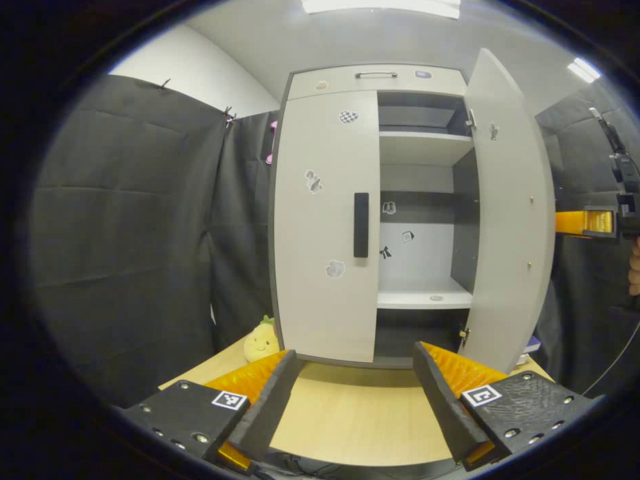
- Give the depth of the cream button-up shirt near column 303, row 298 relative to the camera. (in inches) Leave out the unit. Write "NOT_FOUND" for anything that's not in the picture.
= NOT_FOUND
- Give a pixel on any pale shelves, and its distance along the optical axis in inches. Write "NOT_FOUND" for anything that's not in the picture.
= column 424, row 146, 19.8 inches
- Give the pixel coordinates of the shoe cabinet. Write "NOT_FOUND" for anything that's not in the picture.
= column 352, row 81
